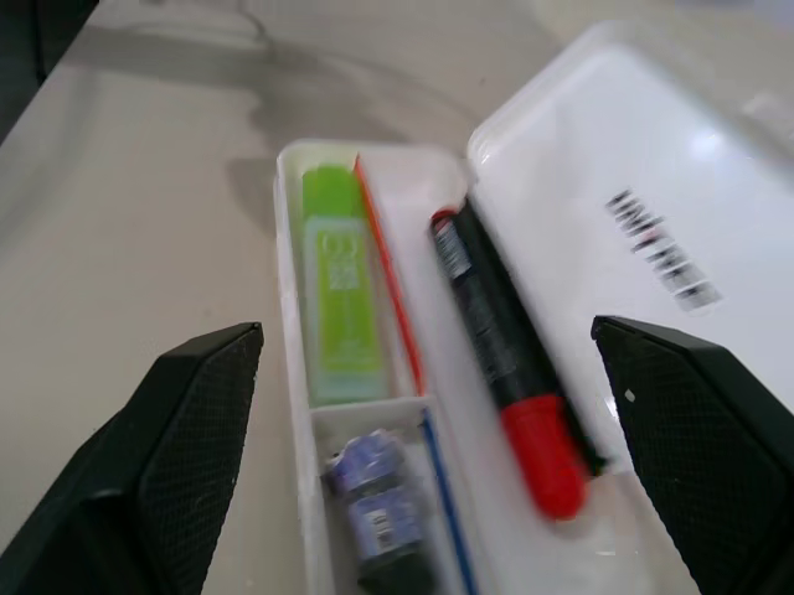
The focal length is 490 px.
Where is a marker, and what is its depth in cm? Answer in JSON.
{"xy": [527, 402], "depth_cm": 15.5}
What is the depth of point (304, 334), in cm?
16.9
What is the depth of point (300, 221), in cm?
20.4
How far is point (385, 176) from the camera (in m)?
0.234
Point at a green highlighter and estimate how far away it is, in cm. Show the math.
Location: (340, 315)
Endpoints: (304, 288), (373, 280)
Span in the image = sqrt((373 - 304)^2 + (288 - 280)^2) = 69 px
Actual span ≈ 2.5 cm
Distance = focal length * actual span / span in the image = 490 * 2.5 / 69 = 17.8 cm
